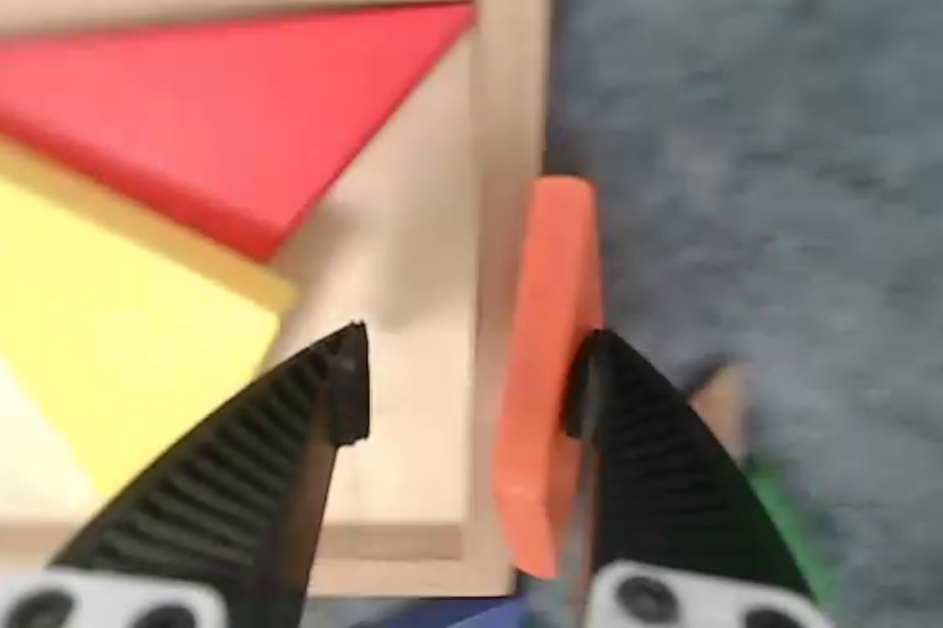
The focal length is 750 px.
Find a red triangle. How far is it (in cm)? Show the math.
Pixel: (216, 106)
Edges: (176, 26), (193, 225)
Size in pixels = sqrt((193 - 176)^2 + (225 - 26)^2) = 200 px
Real size: about 3.2 cm
Depth = focal length * real size / size in pixels = 750 * 3.2 / 200 = 12.0 cm
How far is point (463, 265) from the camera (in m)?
0.131
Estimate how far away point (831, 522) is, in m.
0.149
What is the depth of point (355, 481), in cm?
14.9
